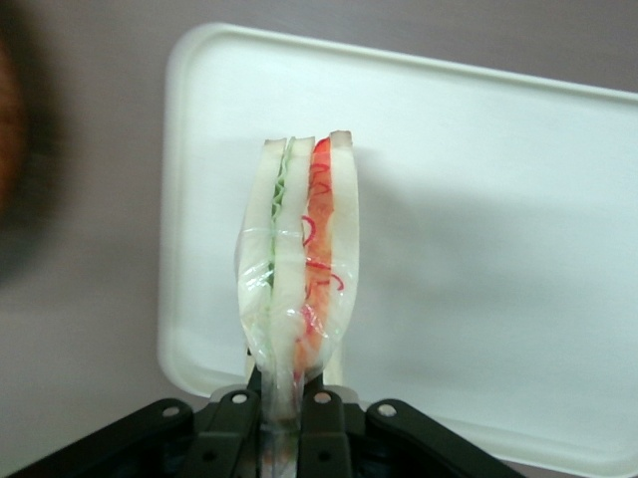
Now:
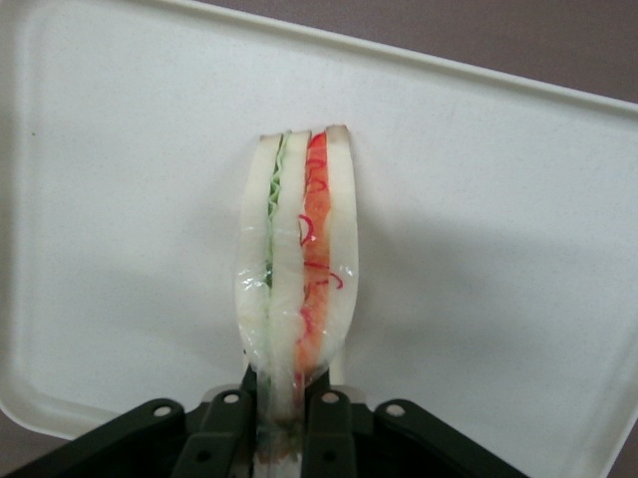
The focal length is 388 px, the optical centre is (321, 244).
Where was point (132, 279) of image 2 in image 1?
hidden
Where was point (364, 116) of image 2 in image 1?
[483, 129]
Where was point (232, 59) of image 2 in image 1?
[371, 87]
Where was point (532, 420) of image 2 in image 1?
[620, 375]
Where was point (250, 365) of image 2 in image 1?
on the gripper
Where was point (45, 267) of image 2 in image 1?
[207, 264]
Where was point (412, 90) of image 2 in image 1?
[525, 105]
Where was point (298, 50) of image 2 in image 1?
[428, 77]
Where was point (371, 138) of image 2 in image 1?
[488, 147]
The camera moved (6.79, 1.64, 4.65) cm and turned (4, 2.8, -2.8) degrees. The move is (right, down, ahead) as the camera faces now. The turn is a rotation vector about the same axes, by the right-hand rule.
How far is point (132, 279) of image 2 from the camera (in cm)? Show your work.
Same point in image 1: hidden, so can't triangulate
Depth ≈ 22.9 cm
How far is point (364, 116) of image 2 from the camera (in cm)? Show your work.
Same point in image 1: (483, 129)
Lens distortion: small
With the camera's turn undone = (483, 129) rotated by (-4, -2.8, 2.8) degrees = (463, 167)
Shift in x = 463 - 364 = 99 px
Pixels from centre = 463 - 321 = 142 px
Depth = (focal length * move right - pixels from centre * move ahead) / shift = (388 * 6.79 - 142 * 4.65) / 99 = (2634.52 - 660.3) / 99 = 1974.22 / 99 = 19.9 cm
